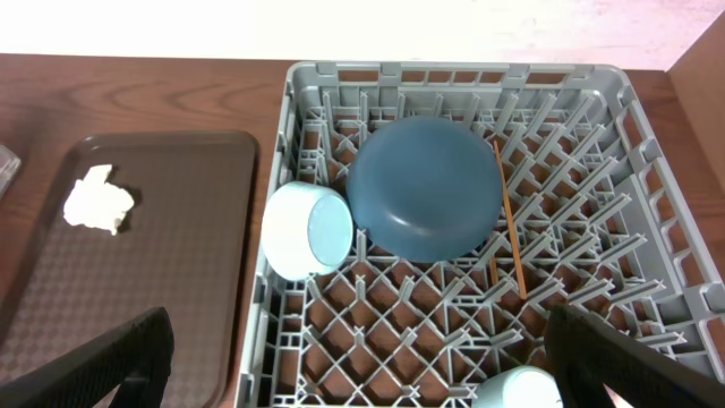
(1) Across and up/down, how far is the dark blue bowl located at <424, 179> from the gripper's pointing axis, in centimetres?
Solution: 7.4 right, then 8.4 down
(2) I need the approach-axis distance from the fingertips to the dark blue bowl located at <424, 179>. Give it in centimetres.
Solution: 33.4
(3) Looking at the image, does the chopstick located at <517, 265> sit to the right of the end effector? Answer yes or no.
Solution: Yes
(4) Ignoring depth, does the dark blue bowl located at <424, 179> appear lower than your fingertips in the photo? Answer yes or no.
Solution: No
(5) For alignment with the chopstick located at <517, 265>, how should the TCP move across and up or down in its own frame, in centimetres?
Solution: 19.8 right, then 19.5 down
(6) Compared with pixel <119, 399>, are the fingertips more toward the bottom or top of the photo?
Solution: Top
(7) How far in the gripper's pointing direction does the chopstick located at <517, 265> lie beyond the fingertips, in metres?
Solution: 0.320
